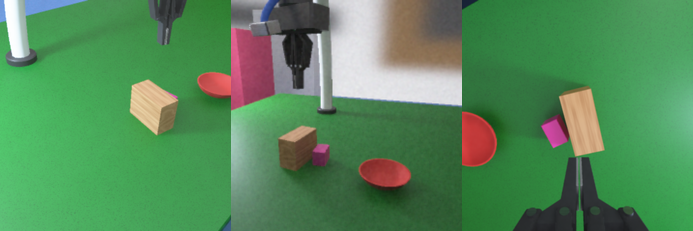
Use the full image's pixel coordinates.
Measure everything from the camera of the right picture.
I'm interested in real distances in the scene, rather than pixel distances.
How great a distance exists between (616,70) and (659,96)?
0.095 meters

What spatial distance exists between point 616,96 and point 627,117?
0.048 m

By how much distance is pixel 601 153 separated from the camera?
325 millimetres

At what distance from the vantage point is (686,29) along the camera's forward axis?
0.266m

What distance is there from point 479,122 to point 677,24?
15.96 inches

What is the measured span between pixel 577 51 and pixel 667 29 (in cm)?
15.8

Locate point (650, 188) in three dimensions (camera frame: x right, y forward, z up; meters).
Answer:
(0.161, 0.343, -0.160)

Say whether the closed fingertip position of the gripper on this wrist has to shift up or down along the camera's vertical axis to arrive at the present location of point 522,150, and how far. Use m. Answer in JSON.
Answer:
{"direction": "down", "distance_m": 0.032}

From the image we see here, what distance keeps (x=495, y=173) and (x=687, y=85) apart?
0.430m

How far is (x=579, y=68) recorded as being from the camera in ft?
0.934

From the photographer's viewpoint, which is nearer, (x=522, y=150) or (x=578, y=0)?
(x=578, y=0)

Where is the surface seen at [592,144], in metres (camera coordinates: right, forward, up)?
(0.024, 0.240, -0.045)

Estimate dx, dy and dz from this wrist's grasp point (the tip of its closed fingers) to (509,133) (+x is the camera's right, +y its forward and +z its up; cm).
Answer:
(-14.1, 19.5, 0.5)

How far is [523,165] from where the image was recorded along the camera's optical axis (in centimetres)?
33.6

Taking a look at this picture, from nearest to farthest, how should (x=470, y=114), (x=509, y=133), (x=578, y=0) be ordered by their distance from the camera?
(x=578, y=0) → (x=470, y=114) → (x=509, y=133)

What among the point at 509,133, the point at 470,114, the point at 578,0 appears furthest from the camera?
the point at 509,133

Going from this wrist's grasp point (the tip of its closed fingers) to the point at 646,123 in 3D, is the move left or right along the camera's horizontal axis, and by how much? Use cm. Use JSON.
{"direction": "right", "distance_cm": 13.5}

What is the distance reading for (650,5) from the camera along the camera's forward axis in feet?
0.847

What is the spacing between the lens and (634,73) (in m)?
0.285

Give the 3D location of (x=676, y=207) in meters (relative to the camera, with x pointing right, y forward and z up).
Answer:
(0.228, 0.354, -0.210)

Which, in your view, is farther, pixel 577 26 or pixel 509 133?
pixel 509 133

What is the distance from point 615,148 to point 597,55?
0.186m

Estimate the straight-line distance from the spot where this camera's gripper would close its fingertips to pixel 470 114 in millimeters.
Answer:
253

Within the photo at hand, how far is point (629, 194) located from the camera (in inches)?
13.71

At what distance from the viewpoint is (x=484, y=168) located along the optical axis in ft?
1.115

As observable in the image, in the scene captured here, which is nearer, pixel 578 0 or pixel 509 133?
pixel 578 0

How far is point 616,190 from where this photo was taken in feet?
1.137
